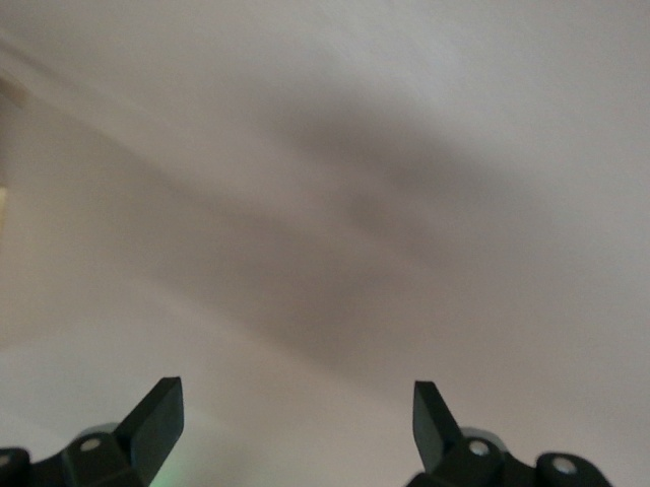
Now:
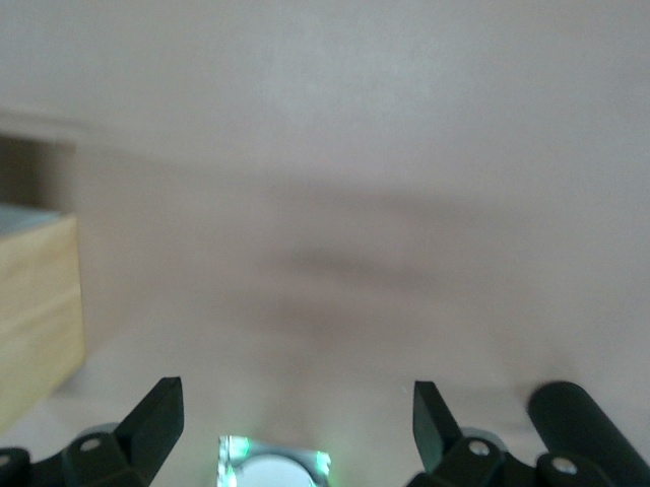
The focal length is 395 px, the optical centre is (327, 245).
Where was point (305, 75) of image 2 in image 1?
[401, 130]
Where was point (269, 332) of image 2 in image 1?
[226, 411]
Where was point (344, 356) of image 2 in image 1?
[308, 465]
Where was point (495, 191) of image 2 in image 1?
[581, 369]
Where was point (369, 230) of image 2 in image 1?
[399, 353]
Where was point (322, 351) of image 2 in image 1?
[283, 451]
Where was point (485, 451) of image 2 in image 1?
on the gripper
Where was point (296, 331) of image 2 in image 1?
[259, 421]
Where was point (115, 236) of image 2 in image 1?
[56, 234]
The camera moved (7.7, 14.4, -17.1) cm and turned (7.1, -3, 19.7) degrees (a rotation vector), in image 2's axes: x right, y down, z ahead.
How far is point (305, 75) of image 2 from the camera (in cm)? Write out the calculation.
Match in image 1: (401, 130)
Lens distortion: small
Without the rotation = (401, 130) rotated by (-7.1, 3, -19.7) degrees = (385, 159)
Disparity in y = 159 − 75 = 84 px
Pixels from centre = 159 − 245 = -86 px
Depth = (focal length × move down − pixels from centre × move ahead) / disparity = (395 × 14.4 − (-86) × (-17.1)) / 84 = (5688 − 1470.6) / 84 = 4217.4 / 84 = 50.2 cm
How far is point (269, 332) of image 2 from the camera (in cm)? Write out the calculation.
Match in image 1: (226, 411)
Lens distortion: small
Without the rotation = (226, 411) rotated by (-7.1, 3, -19.7) degrees = (315, 492)
Disparity in y = 492 − 332 = 160 px
Pixels from centre = 492 − 245 = 247 px
Depth = (focal length × move down − pixels from centre × move ahead) / disparity = (395 × 14.4 − 247 × (-17.1)) / 160 = (5688 − (-4223.7)) / 160 = 9911.7 / 160 = 61.9 cm
